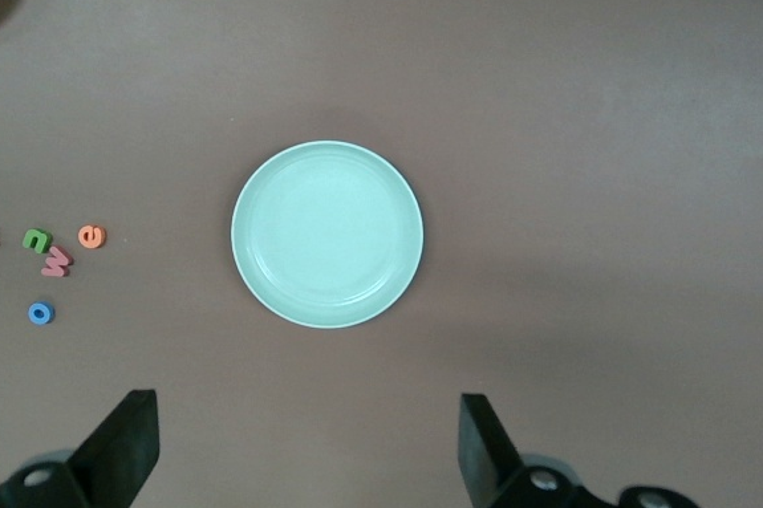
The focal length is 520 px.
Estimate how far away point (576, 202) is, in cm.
54.8
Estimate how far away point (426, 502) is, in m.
0.613
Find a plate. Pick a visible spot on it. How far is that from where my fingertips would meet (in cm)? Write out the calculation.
Where the fingertips would meet: at (313, 405), depth: about 16.4 cm
Plate: at (327, 223), depth: about 55.1 cm
Forward = object depth - fingertip depth = 55.1 - 16.4 = 38.7 cm
Right of the fingertips: about -1.1 cm
Down from the fingertips: about -5.4 cm
Straight-line distance = sqrt(forward^2 + right^2 + down^2) = sqrt(38.7^2 + (-1.1)^2 + (-5.4)^2) = 39.1 cm
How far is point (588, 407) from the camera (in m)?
0.588
